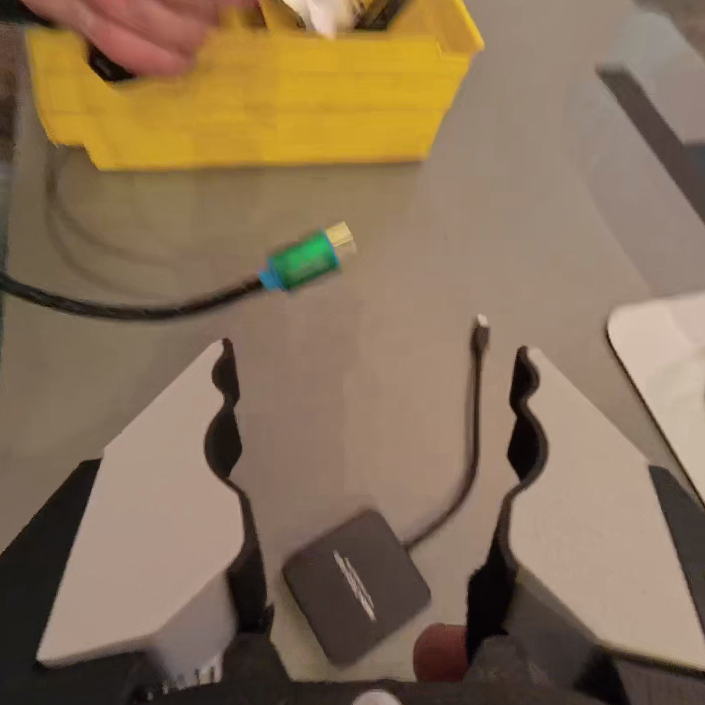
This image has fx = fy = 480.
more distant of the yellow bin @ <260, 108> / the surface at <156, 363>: the yellow bin @ <260, 108>
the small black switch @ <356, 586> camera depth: 240 millimeters
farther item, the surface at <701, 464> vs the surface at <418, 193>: the surface at <418, 193>
